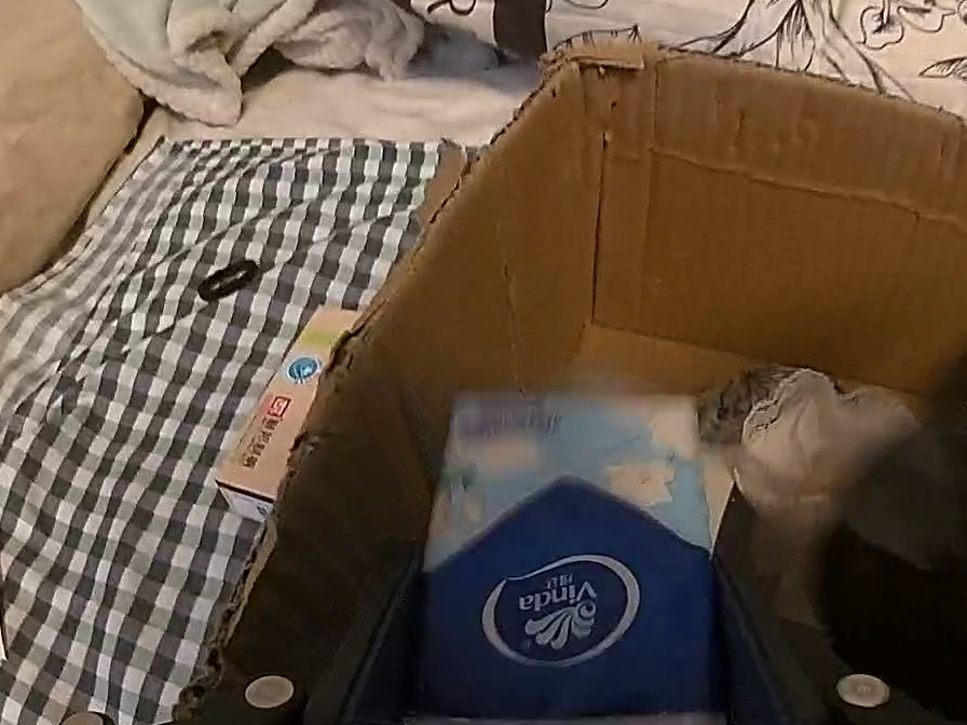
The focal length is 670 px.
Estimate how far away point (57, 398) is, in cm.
27.7
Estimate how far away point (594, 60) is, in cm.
21.0
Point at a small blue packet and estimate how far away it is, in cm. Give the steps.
Location: (567, 574)
Edge pixels: (422, 578), (712, 578)
Apparent size = 712 - 422 = 290 px
True size ≈ 4.9 cm
Depth = focal length × true size / apparent size = 670 × 4.9 / 290 = 11.3 cm
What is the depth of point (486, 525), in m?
0.115
